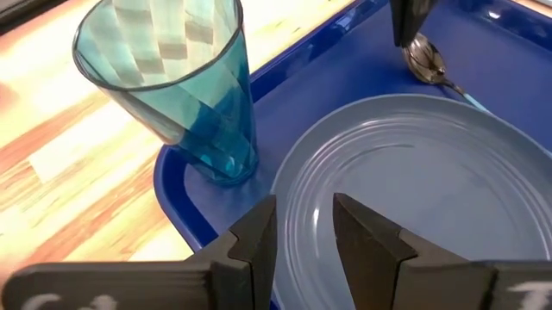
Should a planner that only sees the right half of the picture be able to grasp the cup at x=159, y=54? no
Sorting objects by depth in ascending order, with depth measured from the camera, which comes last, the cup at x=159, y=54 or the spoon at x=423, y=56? the spoon
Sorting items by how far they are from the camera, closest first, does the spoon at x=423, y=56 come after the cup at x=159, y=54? yes
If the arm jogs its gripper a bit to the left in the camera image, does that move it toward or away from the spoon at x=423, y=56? away from
